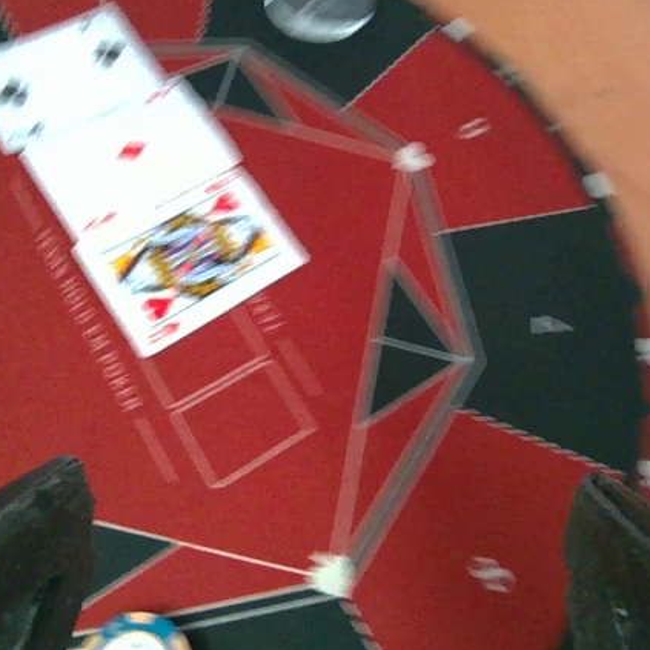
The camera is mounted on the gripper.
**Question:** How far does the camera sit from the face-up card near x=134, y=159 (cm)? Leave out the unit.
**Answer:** 30

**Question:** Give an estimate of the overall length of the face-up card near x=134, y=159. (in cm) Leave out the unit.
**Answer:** 9

